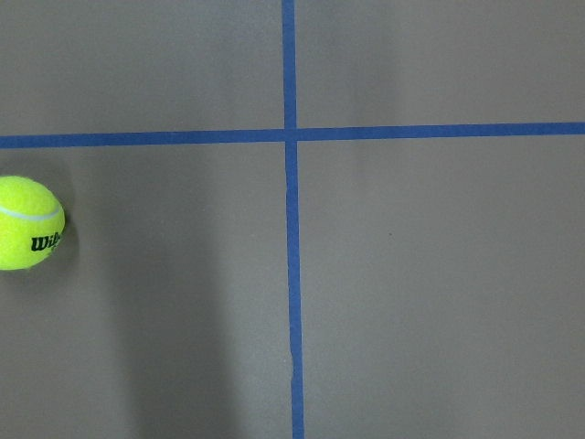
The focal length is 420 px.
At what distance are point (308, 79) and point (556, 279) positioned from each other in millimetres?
270

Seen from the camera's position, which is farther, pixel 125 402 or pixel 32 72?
pixel 125 402

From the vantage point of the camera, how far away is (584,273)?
0.360 meters

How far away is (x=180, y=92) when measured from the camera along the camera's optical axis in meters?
0.339

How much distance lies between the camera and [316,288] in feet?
1.161

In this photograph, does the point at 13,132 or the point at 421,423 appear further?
the point at 421,423

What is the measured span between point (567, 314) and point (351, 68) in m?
0.279

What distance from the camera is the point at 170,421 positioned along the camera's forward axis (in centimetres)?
35.8

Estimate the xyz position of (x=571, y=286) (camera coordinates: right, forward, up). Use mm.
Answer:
(240, 361, -59)

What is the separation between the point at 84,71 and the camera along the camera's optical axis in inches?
13.21

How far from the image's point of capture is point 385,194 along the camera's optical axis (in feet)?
1.149

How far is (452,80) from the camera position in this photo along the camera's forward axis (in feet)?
1.132

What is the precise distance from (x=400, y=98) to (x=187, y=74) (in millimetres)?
174

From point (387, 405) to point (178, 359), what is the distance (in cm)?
18.2

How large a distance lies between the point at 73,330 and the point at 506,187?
381mm

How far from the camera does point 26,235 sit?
28.6 cm

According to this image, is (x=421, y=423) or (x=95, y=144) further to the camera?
(x=421, y=423)

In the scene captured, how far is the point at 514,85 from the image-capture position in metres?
0.347

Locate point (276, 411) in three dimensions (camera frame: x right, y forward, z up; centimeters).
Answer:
(-1.4, 36.0, -16.5)

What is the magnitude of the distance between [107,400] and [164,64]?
282 millimetres

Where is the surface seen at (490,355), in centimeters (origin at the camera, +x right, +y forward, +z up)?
(17.0, 36.3, -11.8)
